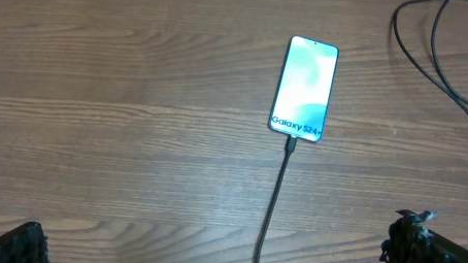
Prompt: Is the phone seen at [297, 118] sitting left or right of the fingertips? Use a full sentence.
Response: Horizontally, the phone seen at [297, 118] is offset from the gripper to the right.

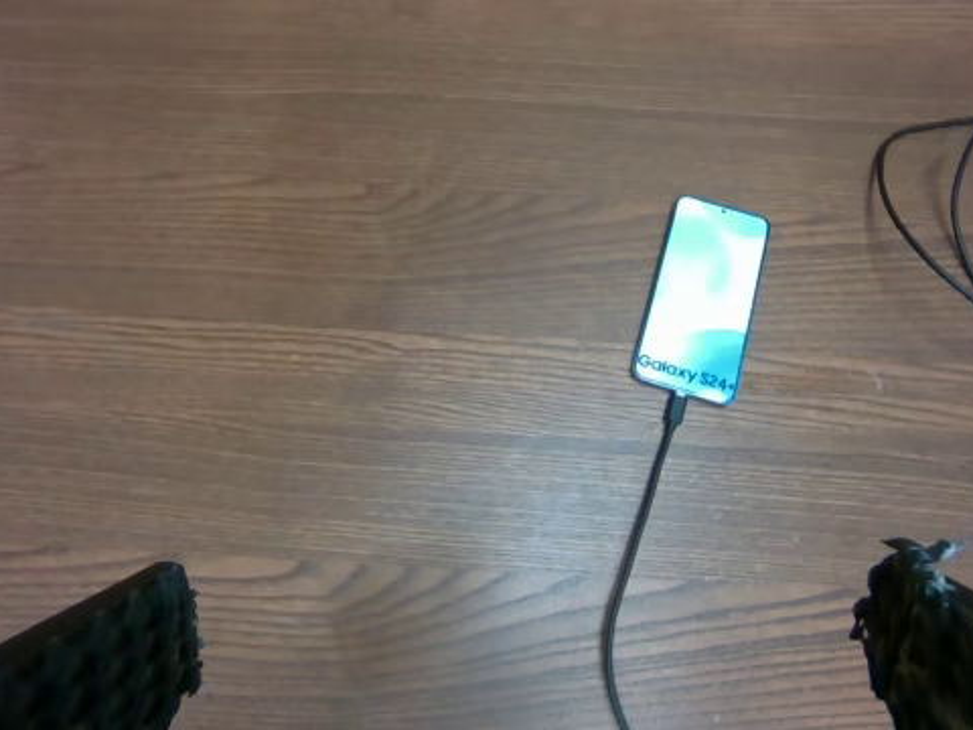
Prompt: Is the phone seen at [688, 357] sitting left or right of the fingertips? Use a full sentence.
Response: Horizontally, the phone seen at [688, 357] is offset from the gripper to the right.

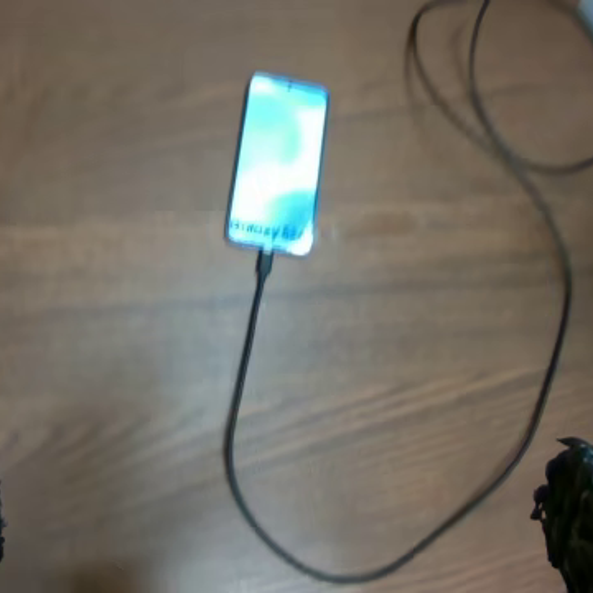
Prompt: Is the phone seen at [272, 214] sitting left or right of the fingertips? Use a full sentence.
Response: Horizontally, the phone seen at [272, 214] is offset from the gripper to the right.

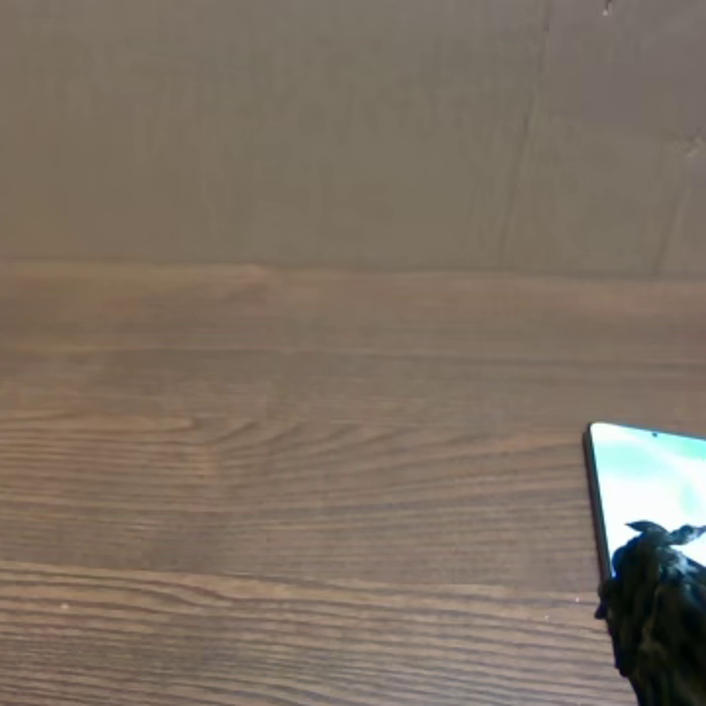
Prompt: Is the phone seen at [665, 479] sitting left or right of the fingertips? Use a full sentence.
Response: Horizontally, the phone seen at [665, 479] is offset from the gripper to the right.

